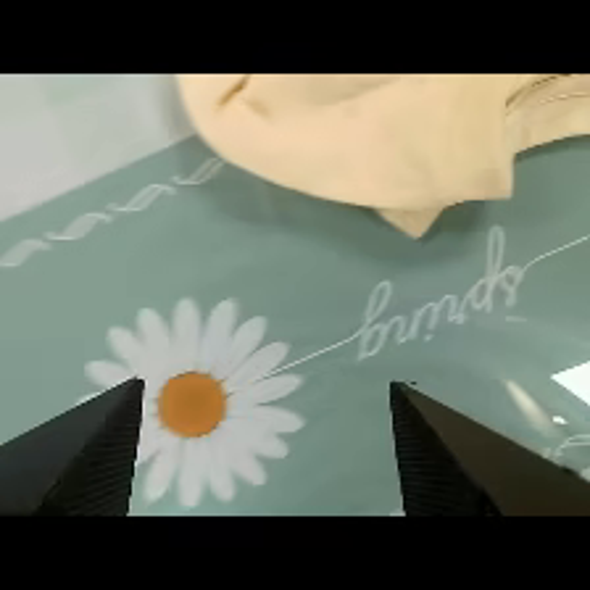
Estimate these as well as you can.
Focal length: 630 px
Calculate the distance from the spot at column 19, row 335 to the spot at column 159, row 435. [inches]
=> Around 3.6 inches.
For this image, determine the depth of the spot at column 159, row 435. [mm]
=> Its depth is about 350 millimetres.
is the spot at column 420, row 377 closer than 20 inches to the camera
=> yes
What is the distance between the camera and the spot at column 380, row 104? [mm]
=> 308 millimetres.
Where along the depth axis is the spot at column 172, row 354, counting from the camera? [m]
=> Roughly 0.340 metres.
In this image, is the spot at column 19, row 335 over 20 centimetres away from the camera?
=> yes
